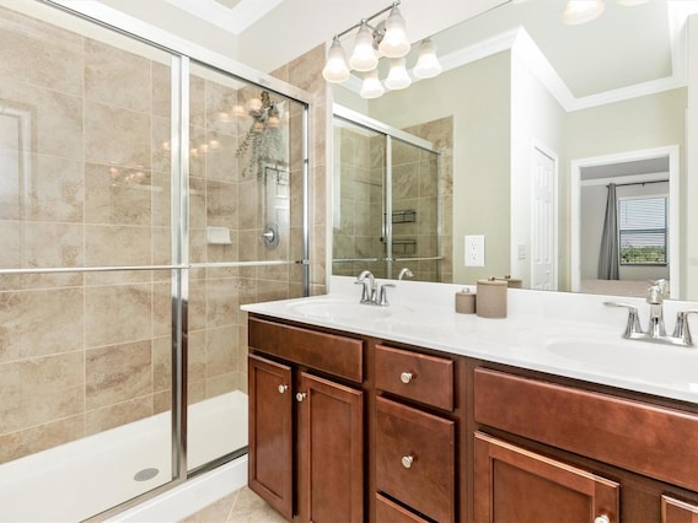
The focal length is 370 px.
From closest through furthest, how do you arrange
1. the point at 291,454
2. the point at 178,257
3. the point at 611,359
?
the point at 611,359 < the point at 291,454 < the point at 178,257

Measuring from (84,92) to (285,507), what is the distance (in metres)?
2.26

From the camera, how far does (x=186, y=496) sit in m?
1.56

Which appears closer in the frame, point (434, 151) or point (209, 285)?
point (434, 151)

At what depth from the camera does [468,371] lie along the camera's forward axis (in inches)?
36.1

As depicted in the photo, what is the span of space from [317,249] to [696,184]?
1.56 m

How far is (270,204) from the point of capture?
2.26 m

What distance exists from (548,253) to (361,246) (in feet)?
2.89

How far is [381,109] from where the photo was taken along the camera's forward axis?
6.05 ft

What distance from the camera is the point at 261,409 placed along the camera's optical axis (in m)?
1.51

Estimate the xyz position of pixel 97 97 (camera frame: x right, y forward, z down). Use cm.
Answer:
(-138, 198, -90)

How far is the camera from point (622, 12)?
124cm

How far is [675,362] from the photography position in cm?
94

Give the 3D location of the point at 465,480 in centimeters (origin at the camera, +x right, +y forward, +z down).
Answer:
(29, 92, 55)

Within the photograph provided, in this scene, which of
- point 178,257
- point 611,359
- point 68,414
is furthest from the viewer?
point 68,414

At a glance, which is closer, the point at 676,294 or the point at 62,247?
the point at 676,294

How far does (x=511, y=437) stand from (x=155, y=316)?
81.5 inches

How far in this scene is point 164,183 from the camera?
81.6 inches

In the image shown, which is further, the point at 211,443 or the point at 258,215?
the point at 258,215

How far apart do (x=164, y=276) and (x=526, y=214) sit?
2002 millimetres

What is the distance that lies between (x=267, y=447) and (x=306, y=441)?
0.88 ft

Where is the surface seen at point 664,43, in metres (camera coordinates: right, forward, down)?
(0.99, 1.18, -0.69)

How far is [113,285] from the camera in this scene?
6.85 feet
